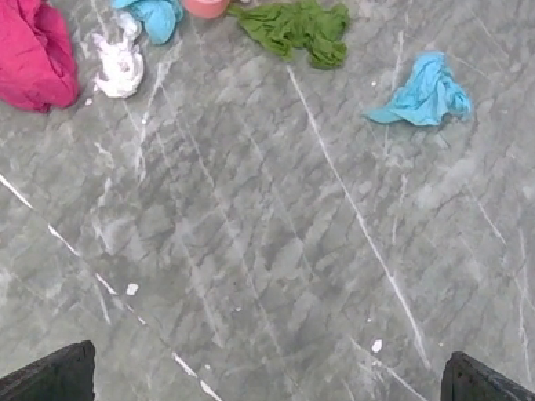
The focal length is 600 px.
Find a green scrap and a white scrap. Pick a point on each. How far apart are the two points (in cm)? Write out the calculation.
Green scrap: at (286, 25), depth ≈ 37.7 cm
White scrap: at (123, 69), depth ≈ 35.6 cm
Offset across the image ≈ 10.4 cm
Depth offset = 37.7 − 35.6 = 2.1 cm
Straight-line distance = √(offset across the image² + depth offset²) = √(10.4² + 2.1²) = 10.6 cm
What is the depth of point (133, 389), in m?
0.32
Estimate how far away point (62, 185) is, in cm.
34.6
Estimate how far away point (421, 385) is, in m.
0.34
